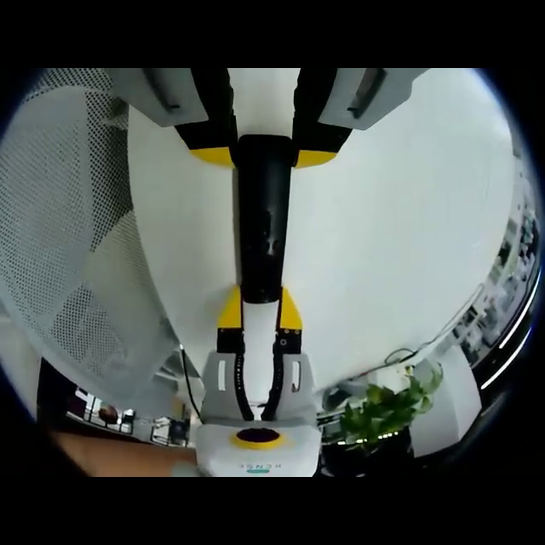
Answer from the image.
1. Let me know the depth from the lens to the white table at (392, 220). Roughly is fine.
~6 inches
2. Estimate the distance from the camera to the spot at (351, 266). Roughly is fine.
~7 inches
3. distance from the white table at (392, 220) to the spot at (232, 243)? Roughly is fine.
~7 inches
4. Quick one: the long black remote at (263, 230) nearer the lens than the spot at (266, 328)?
yes
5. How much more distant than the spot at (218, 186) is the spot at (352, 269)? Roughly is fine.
~2 inches
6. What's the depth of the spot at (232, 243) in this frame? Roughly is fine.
~6 inches
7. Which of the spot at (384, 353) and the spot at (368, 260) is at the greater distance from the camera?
the spot at (384, 353)
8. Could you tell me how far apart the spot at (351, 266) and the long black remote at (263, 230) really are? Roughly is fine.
~5 inches
